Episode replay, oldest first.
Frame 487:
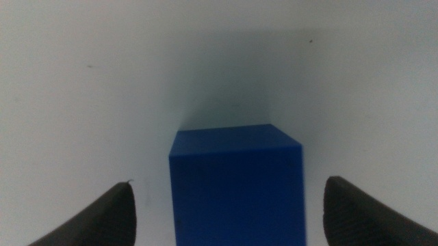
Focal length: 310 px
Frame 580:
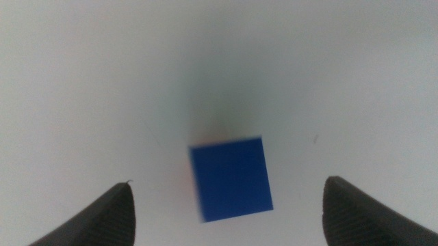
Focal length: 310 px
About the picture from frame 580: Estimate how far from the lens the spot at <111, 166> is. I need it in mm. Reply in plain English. From where the picture was taken, the spot at <111, 166> is about 311 millimeters away.
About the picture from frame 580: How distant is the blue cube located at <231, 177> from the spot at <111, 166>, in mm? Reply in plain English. Between the spot at <111, 166> and the blue cube located at <231, 177>, the distance is 149 millimeters.
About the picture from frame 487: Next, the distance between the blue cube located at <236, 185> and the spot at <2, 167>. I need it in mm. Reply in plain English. Between the blue cube located at <236, 185> and the spot at <2, 167>, the distance is 122 millimeters.
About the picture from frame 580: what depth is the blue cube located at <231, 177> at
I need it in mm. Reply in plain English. Relative to the camera, the blue cube located at <231, 177> sits at a depth of 219 millimeters.
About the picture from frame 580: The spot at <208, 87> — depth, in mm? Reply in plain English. The z-distance from the camera to the spot at <208, 87> is 330 millimeters.
